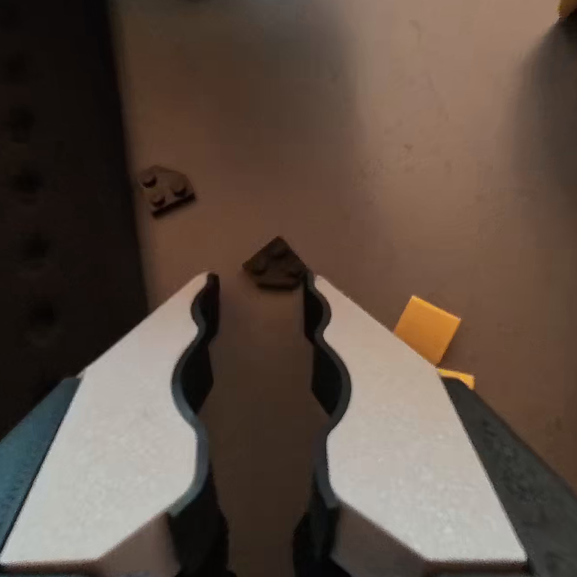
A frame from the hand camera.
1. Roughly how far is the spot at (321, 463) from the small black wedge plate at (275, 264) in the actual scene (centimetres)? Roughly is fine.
That's roughly 9 cm.
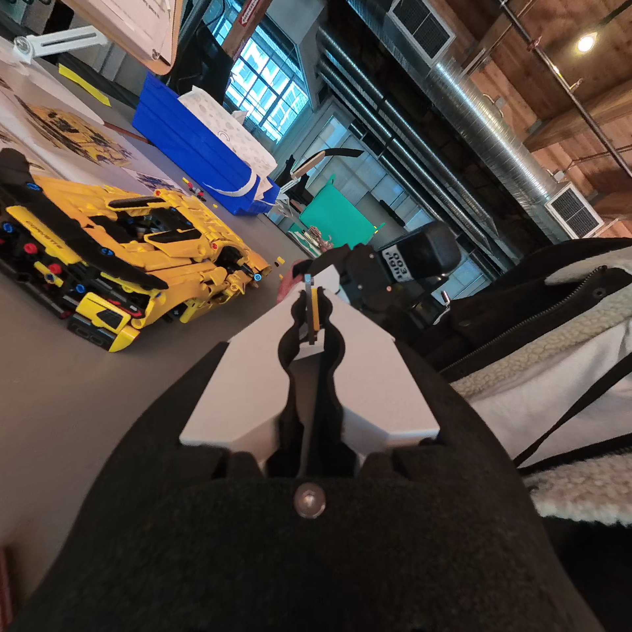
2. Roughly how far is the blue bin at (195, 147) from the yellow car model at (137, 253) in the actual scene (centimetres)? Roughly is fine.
That's roughly 51 cm.
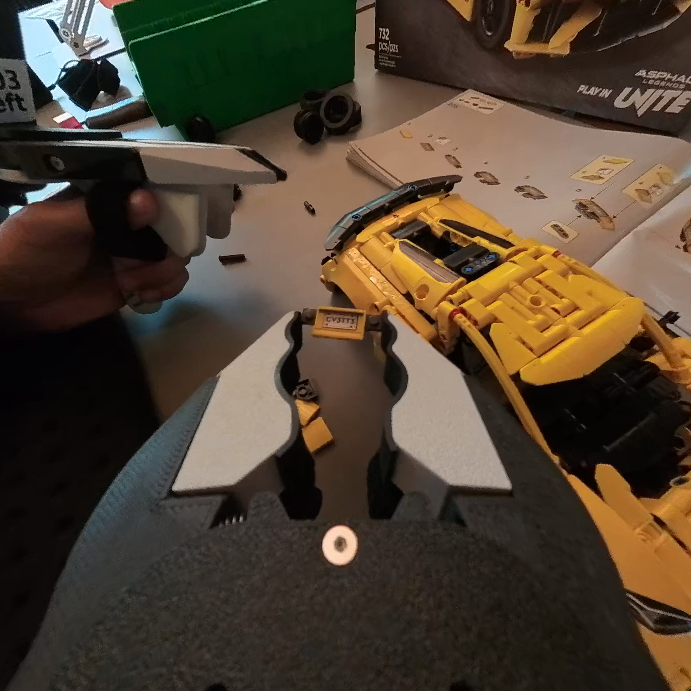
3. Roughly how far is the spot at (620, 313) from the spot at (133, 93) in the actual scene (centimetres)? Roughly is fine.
That's roughly 75 cm.
